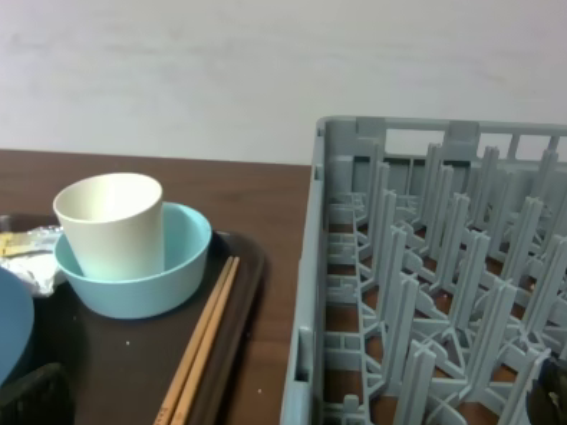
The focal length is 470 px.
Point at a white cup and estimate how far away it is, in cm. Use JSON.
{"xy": [108, 206], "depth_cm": 36.0}
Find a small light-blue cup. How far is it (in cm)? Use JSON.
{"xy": [131, 299], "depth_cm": 33.4}
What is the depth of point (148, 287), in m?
0.332
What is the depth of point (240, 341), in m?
0.334
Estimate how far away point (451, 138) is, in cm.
48.0
